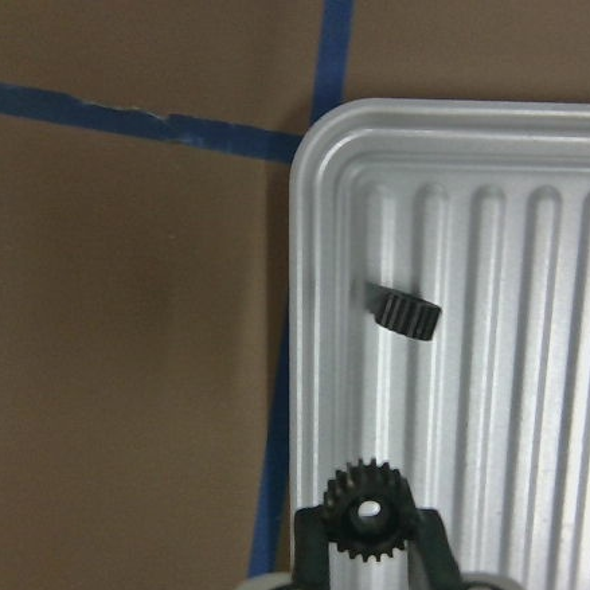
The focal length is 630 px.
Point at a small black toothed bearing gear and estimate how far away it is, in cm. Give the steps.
Location: (367, 511)
Edges: (353, 465), (382, 554)
Apparent size = sqrt((382 - 353)**2 + (554 - 465)**2) = 94 px
True size ~ 2.2 cm
Distance = focal length * true size / apparent size = 630 * 2.2 / 94 = 14.7 cm
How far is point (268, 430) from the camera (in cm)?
23.6
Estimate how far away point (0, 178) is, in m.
0.212
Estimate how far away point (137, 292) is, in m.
0.223
